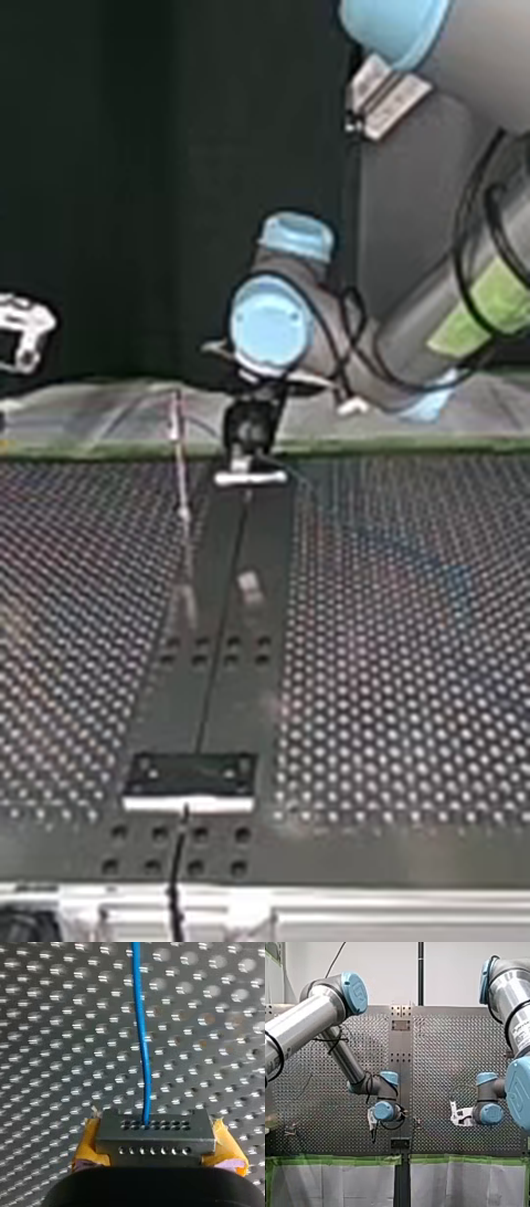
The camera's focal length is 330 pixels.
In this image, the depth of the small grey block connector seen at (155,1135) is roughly 4.5 inches.
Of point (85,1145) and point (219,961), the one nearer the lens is point (85,1145).
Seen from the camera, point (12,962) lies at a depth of 10.8 inches.
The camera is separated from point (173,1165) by 4.6 inches.
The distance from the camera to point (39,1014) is 11.3 inches.
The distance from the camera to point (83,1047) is 11.3 inches.
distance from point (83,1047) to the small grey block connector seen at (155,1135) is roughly 7.3 inches
